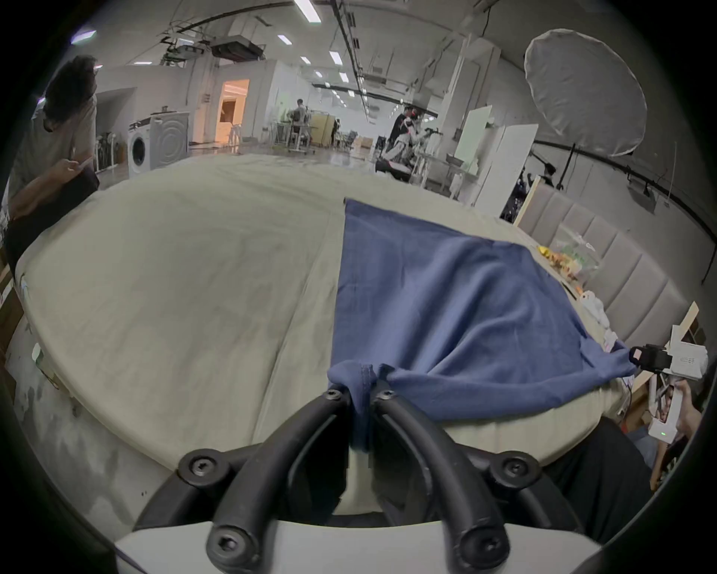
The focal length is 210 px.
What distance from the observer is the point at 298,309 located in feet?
0.61

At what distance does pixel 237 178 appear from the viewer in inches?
18.49

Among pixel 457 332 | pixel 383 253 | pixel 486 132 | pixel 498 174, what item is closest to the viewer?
pixel 457 332

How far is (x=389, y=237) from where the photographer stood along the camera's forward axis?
0.34m

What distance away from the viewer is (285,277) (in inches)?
8.47

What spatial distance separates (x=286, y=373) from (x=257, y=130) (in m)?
7.34

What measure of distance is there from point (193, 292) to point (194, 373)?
88 millimetres

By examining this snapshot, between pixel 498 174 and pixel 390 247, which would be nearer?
pixel 390 247

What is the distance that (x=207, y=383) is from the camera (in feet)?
0.36

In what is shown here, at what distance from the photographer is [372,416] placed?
0.08 m

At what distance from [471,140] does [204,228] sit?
463.2cm

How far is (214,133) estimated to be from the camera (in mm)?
4485

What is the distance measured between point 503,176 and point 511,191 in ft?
1.29

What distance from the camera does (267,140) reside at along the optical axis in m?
5.02

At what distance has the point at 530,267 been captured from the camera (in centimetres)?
42.8

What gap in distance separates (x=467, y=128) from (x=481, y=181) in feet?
4.83

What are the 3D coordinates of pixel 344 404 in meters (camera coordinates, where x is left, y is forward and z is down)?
(0.006, 0.083, 0.050)

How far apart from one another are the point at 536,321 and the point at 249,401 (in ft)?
1.26

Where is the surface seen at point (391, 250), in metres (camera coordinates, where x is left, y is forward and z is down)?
(-0.048, 0.308, -0.055)

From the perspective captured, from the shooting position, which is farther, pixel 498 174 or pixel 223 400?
pixel 498 174

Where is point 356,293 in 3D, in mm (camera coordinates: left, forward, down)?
(3, 220, 5)

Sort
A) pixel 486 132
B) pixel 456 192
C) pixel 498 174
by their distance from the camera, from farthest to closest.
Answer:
pixel 456 192, pixel 486 132, pixel 498 174
